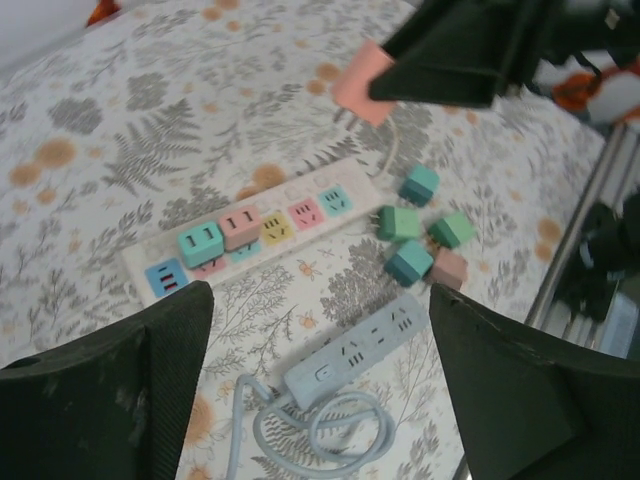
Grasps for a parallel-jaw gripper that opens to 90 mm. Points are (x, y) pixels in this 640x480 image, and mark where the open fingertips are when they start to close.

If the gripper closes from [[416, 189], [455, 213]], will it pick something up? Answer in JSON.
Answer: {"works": false, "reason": "finger_hits_object"}

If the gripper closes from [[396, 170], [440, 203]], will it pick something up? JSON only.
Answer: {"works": true}

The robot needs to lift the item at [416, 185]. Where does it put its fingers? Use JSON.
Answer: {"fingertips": [[397, 176], [436, 199]]}

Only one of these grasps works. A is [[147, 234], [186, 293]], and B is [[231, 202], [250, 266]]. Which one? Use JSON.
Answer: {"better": "B", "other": "slips"}

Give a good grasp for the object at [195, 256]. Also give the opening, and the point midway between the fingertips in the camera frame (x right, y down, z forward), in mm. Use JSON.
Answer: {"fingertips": [[210, 218], [232, 264]], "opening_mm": 57, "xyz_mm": [-99, 1, 410]}

